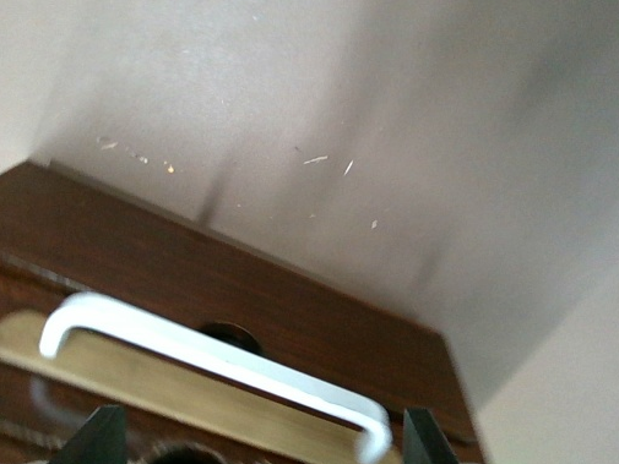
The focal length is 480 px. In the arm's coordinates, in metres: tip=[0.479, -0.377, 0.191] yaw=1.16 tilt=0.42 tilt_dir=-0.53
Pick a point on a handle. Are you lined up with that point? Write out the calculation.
Handle: at (93, 311)
Where the gripper would land: (294, 192)
Error right in the image: about -0.076 m
Error up in the image: about 0.014 m (measured parallel to the ground, though from here the point appears below the landing spot)
Image right, in the arm's axes = (cos(yaw), sin(yaw)) = (cos(1.16), sin(1.16)) = (0.399, 0.917)
Image up, in the arm's axes = (-sin(yaw), cos(yaw)) = (-0.917, 0.399)
Move = error right * image right + error up * image up = -0.076 * (0.399, 0.917) + 0.014 * (-0.917, 0.399) = (-0.043, -0.064) m
Target = tip + move = (0.479, -0.377) + (-0.043, -0.064) = (0.436, -0.441) m
Length of the move = sqrt((-0.043)^2 + (-0.064)^2) = 0.077 m
Lined up (within 0.02 m)? 0.077 >= 0.02, so no
